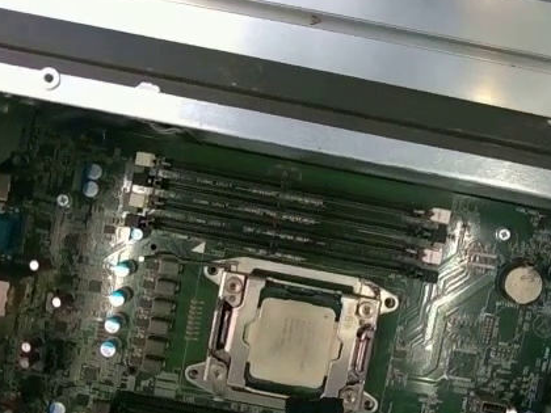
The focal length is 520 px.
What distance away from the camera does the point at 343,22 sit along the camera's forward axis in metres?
0.296

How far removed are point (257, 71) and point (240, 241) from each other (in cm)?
15.7

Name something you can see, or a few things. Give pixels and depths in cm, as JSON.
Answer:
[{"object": "cpu cover", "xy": [231, 337], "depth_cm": 26.5}]

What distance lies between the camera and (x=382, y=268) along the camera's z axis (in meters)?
0.269

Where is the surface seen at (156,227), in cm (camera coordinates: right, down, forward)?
(-6.1, 1.1, 26.7)

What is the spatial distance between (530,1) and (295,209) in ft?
0.591

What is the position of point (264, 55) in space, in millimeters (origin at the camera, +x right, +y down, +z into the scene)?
(-6, -85, 296)

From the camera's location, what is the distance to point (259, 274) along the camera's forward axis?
0.874 feet

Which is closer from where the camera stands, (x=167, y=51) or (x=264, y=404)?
(x=167, y=51)

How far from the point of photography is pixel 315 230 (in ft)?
0.883

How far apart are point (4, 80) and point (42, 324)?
0.184 meters

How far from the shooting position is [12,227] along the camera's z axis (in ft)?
0.867

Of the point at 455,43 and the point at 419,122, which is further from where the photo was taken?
the point at 455,43

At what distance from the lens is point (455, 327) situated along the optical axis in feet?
0.896

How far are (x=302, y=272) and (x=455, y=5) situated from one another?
0.173 m

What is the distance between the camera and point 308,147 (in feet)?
0.398

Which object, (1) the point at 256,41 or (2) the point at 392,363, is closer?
(2) the point at 392,363

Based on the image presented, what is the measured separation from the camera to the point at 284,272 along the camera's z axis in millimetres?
269
